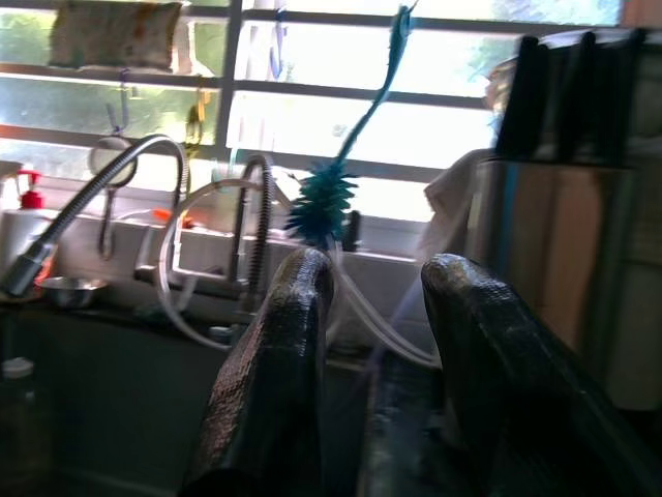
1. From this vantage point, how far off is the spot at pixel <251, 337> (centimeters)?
6.7
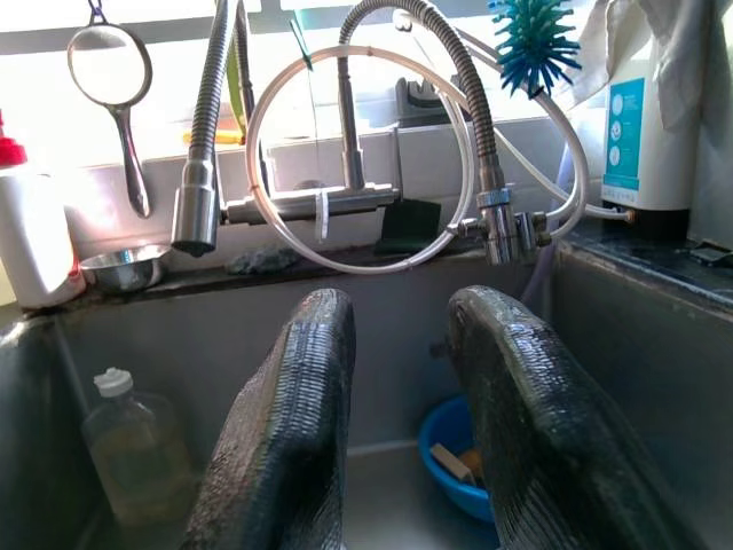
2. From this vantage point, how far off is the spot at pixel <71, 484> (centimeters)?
44.1
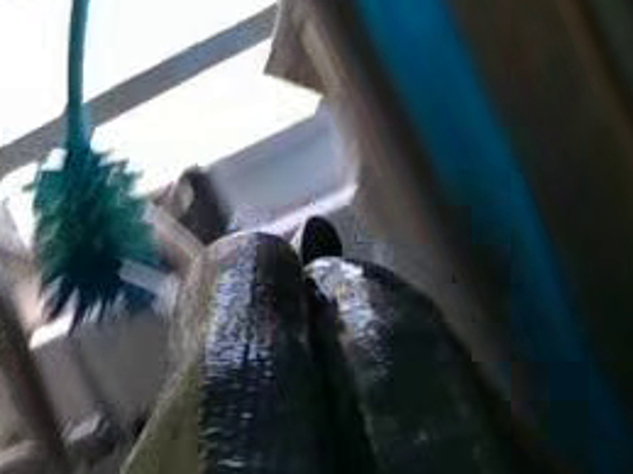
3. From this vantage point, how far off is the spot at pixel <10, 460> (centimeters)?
59.3
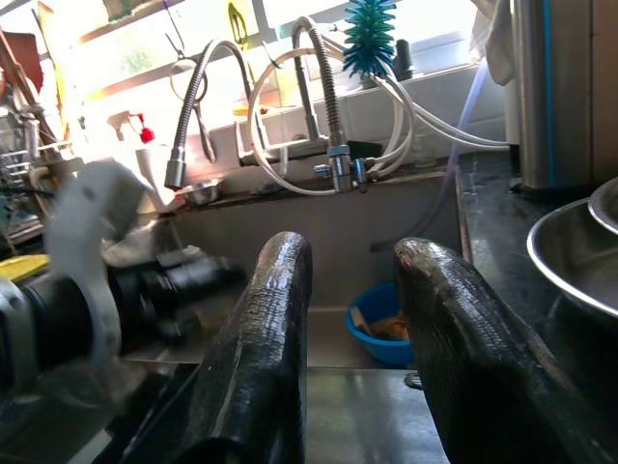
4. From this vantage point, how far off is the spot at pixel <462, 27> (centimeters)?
54.1
